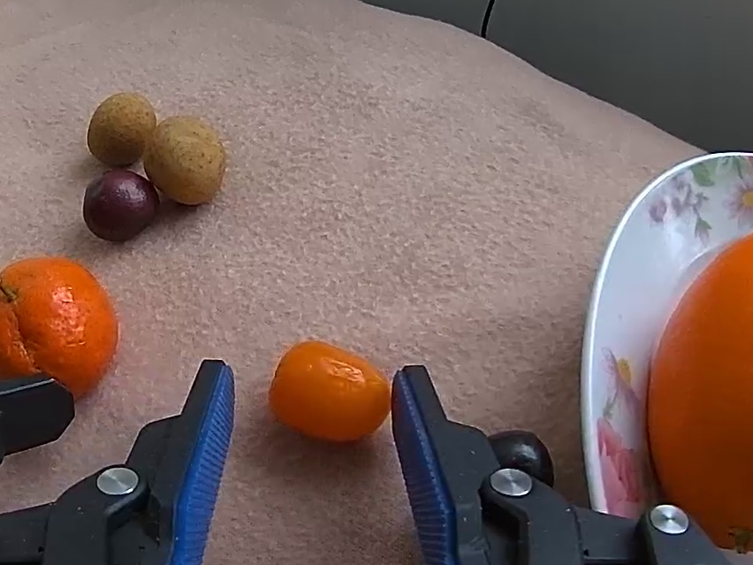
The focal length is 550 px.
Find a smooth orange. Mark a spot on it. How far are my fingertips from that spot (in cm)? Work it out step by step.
Where the fingertips would meet: at (311, 391), depth ≈ 12.9 cm
Smooth orange: at (325, 391), depth ≈ 11.8 cm
Ahead = object depth − fingertip depth = 11.8 − 12.9 = -1.1 cm
Right of the fingertips ≈ 0.3 cm
Down from the fingertips ≈ -0.3 cm
Distance = √(ahead² + right² + down²) = √((-1.1)² + 0.3² + (-0.3)²) = 1.2 cm
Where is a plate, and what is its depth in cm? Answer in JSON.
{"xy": [712, 199], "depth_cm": 13.4}
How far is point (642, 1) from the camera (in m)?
0.27
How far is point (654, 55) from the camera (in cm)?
28.7
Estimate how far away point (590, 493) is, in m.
0.09
